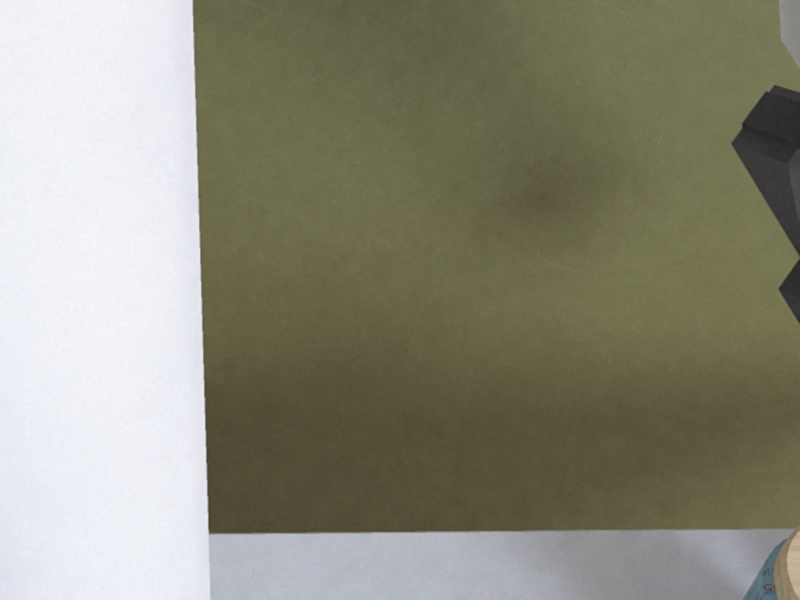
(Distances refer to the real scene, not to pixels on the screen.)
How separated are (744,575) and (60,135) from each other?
522 mm

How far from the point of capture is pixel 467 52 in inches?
24.54

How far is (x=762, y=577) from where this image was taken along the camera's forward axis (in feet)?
1.369

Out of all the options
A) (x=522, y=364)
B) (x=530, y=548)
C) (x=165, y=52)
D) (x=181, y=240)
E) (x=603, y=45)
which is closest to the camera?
(x=165, y=52)

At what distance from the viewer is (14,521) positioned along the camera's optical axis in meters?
0.183

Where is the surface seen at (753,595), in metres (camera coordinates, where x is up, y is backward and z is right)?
(-0.143, -0.426, 0.171)

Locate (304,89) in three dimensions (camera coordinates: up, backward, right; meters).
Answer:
(0.154, -0.642, -0.070)

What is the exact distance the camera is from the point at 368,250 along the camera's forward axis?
0.753m

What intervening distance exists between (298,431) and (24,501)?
757 mm

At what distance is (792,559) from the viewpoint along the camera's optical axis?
402 mm

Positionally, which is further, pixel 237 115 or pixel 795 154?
pixel 237 115

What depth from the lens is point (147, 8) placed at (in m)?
0.136

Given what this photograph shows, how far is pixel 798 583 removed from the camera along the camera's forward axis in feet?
1.292

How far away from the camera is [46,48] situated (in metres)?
0.124

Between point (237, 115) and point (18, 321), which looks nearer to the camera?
point (18, 321)

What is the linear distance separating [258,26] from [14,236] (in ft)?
1.647

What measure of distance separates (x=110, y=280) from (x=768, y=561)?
1.226 ft

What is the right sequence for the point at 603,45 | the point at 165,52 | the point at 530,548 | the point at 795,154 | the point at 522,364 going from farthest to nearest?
1. the point at 522,364
2. the point at 603,45
3. the point at 530,548
4. the point at 795,154
5. the point at 165,52

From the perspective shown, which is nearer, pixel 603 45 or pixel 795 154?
pixel 795 154

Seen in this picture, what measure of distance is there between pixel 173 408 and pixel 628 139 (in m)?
0.552

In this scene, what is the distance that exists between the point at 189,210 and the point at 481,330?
0.660m

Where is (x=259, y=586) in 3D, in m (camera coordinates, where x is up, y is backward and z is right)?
(-0.173, -0.532, -0.085)

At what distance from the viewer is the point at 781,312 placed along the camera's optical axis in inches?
32.08
